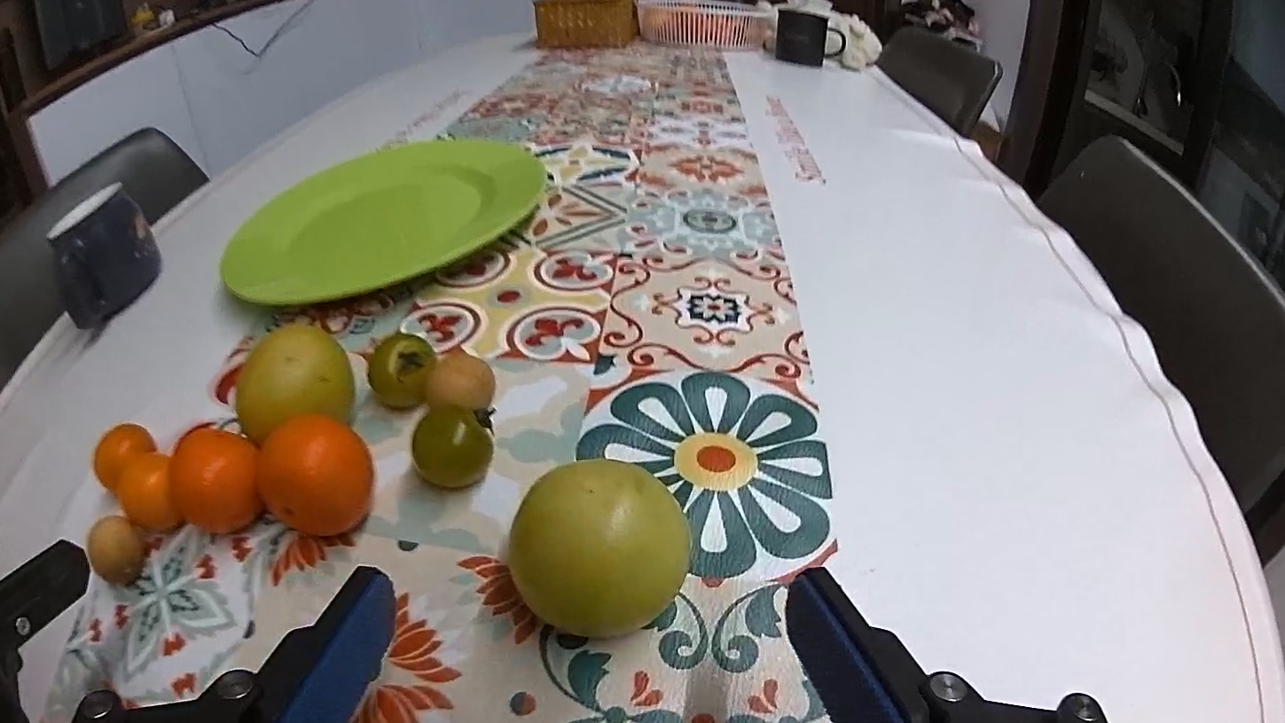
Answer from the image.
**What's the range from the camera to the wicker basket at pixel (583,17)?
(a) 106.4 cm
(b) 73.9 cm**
b

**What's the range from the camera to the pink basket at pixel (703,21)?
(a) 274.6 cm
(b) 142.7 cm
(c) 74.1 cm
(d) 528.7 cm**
c

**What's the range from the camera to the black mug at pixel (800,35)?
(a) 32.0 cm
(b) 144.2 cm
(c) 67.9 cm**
c

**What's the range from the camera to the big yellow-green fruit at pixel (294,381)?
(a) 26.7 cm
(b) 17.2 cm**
b

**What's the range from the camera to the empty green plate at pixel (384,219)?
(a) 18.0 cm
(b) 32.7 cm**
b

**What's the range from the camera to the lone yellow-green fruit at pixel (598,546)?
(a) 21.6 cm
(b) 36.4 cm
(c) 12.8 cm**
c

